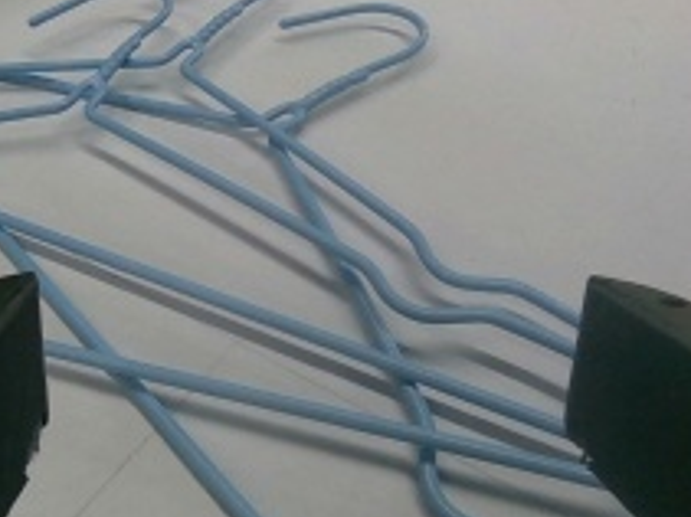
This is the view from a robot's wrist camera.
camera to the point at x=207, y=335 distance pls
Report lengths in millimeters. Tell me briefly.
About 203 millimeters from the camera.
Camera-to-point at x=361, y=178 range (millimeters)? Tell me briefly.
Estimated at 255 millimeters.
Could you estimate how far the point at x=460, y=227 is from the camera (millimeters)? Answer in a sentence.
It's 238 millimeters away.
Which is closer: the point at x=571, y=463, the point at x=76, y=276? Tell me briefly.
Going with the point at x=571, y=463.
The point at x=76, y=276 and the point at x=302, y=482: distance (millimeters)? Tell me briefly.
Roughly 100 millimeters.
Determine whether the point at x=561, y=443 is located at a distance greater than 300 millimeters from the camera. Return a boolean.
false
For this image, is the point at x=302, y=482 less than 200 millimeters away from the camera? Return a boolean.
true
